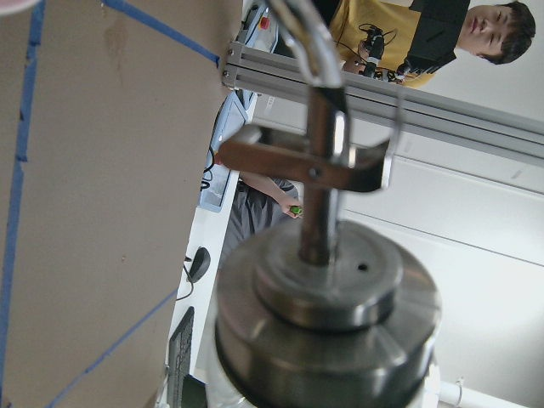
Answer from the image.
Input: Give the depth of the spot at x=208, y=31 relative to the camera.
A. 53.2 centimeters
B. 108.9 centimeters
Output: A
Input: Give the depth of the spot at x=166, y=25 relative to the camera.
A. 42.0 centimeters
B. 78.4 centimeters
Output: A
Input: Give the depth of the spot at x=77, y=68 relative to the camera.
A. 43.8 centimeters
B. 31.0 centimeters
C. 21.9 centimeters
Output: B
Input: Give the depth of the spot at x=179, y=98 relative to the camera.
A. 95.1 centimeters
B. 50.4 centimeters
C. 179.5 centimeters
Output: B
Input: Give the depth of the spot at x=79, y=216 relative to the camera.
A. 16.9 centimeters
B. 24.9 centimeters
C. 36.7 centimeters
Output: C
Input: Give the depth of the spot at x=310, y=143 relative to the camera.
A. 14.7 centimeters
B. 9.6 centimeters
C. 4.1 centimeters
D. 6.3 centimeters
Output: A
